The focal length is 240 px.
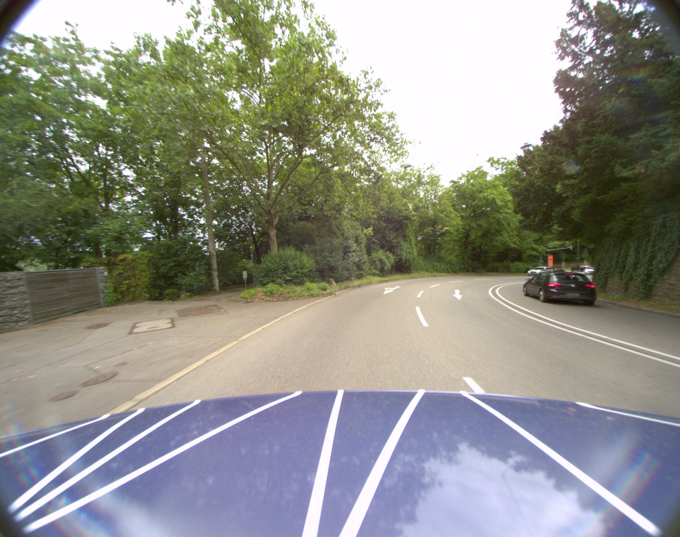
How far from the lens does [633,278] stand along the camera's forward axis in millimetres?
10510

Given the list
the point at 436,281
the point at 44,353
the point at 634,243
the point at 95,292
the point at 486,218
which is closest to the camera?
the point at 44,353

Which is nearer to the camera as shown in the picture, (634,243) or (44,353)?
(44,353)

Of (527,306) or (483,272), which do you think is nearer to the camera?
(527,306)

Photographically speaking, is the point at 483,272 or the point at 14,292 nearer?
the point at 14,292

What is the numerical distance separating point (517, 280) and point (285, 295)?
27196mm

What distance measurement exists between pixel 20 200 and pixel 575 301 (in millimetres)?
22807

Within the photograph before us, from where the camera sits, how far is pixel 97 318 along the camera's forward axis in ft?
27.2

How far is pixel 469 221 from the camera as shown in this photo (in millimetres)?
32228

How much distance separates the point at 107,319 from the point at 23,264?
616cm

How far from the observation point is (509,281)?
24619 mm

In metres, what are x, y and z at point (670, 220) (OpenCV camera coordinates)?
(12.49, -1.92, 9.07)

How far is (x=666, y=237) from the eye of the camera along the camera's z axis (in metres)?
9.14

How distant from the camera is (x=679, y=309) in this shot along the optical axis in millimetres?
8267

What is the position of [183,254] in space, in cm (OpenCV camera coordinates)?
(-848, -89, 1280)

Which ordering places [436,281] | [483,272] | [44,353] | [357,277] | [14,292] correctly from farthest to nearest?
[483,272] → [436,281] → [357,277] → [14,292] → [44,353]

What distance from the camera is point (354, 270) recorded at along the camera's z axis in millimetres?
17253

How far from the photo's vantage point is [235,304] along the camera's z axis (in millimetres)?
10668

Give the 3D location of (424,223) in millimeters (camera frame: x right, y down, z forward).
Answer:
(12068, -6834, 34567)

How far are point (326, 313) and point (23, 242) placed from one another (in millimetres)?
11973

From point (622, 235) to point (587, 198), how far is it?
7.67ft

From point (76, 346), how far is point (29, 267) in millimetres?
9256

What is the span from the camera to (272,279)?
43.1 ft
